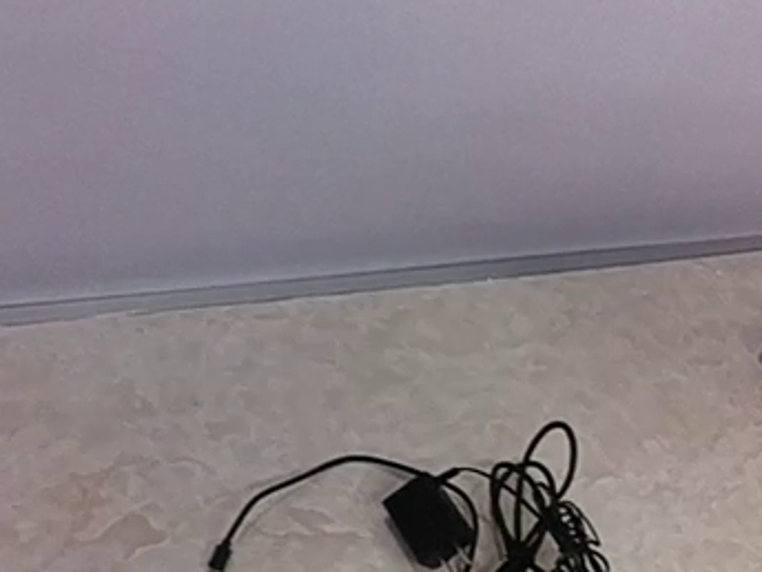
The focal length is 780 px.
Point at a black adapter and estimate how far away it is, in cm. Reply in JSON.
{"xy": [433, 526], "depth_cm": 45.0}
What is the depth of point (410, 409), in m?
0.555
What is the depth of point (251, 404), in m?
0.528
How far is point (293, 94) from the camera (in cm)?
54.4
